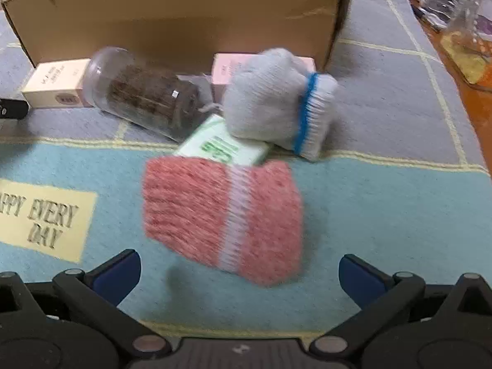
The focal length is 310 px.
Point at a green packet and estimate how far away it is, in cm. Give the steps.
Pixel: (222, 145)
Endpoints: (192, 134), (270, 149)
Apparent size = sqrt((270 - 192)**2 + (149 - 134)**2) = 79 px
True size ~ 5.4 cm
Depth = focal length * true size / apparent size = 310 * 5.4 / 79 = 21.2 cm
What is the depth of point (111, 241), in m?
0.190
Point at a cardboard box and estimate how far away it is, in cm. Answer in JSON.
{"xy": [177, 19], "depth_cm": 20.6}
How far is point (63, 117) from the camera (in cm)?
24.2
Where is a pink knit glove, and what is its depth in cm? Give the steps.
Pixel: (222, 213)
Endpoints: (143, 216), (303, 224)
Apparent size = sqrt((303 - 143)**2 + (224 - 216)**2) = 160 px
True size ~ 8.0 cm
Depth = focal length * true size / apparent size = 310 * 8.0 / 160 = 15.5 cm
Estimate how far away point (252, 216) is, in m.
0.147
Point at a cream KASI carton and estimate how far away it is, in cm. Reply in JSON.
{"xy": [55, 83], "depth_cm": 22.9}
